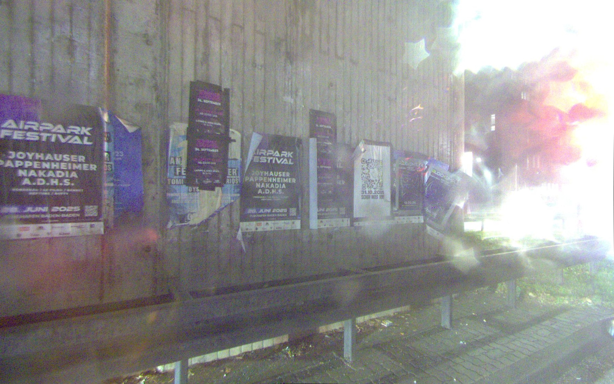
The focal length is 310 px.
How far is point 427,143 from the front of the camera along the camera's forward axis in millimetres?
4058

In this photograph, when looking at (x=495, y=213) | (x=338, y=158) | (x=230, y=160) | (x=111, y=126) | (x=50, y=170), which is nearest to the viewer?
(x=50, y=170)

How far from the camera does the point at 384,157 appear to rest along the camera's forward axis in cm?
362

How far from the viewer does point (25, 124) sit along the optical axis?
196 cm

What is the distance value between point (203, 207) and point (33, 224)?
1042 mm

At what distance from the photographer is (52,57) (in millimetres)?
2024

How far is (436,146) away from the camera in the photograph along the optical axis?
4148 millimetres

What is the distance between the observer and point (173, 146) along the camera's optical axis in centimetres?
244

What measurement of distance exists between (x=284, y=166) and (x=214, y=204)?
28.3 inches

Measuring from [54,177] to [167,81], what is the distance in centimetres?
98

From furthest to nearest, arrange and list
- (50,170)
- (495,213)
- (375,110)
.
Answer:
(495,213) → (375,110) → (50,170)

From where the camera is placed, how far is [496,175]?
141 ft

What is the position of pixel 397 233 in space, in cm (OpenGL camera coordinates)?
(106, -44, -375)

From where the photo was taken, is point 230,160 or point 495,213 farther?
point 495,213

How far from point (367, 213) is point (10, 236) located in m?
2.92

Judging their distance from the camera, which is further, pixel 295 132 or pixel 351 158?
pixel 351 158

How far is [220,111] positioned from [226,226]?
0.91 metres

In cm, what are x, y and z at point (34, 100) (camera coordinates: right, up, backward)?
(-171, 56, -196)

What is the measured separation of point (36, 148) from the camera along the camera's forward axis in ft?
6.48

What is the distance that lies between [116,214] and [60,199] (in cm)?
33

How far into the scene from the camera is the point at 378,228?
3.60 meters

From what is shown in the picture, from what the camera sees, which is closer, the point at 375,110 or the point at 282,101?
the point at 282,101

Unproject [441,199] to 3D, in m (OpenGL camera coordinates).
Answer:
(1.62, -0.07, -3.88)
